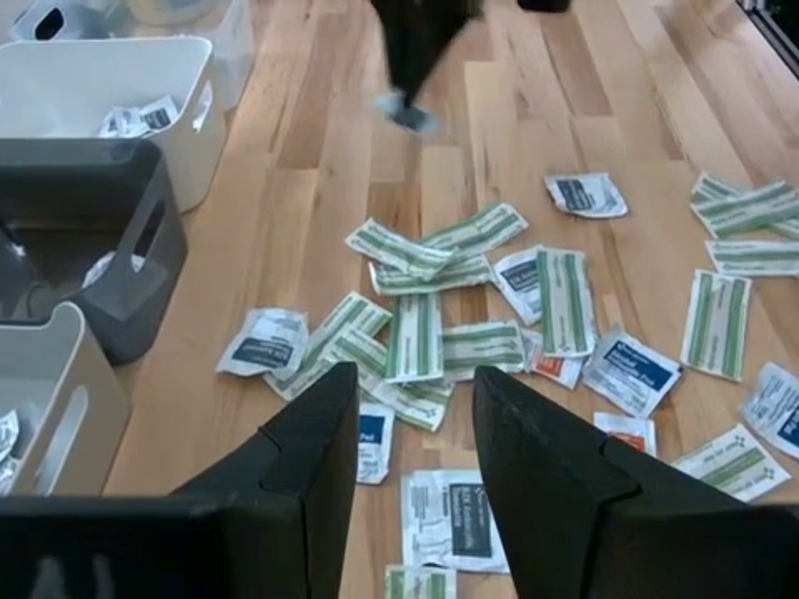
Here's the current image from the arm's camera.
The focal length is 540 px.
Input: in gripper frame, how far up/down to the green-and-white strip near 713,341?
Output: 8.2 cm down
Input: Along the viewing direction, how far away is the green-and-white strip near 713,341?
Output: approximately 33.6 cm
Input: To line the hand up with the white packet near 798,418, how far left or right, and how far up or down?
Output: 23.0 cm to the right, 10.9 cm down
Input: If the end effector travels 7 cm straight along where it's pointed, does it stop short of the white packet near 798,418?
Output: yep
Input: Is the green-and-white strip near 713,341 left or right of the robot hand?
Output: right
